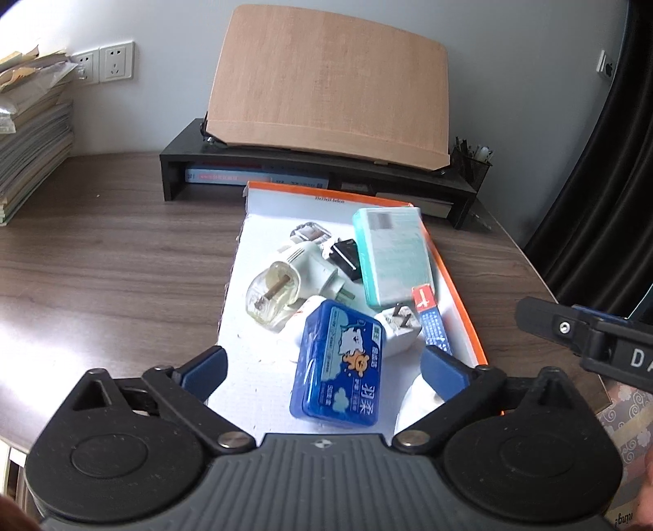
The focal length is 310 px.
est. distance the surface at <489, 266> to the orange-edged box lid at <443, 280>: 17.7 cm.
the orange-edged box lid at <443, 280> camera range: 31.1 cm.
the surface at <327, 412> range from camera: 19.0 cm.
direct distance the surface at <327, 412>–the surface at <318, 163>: 31.4 cm.
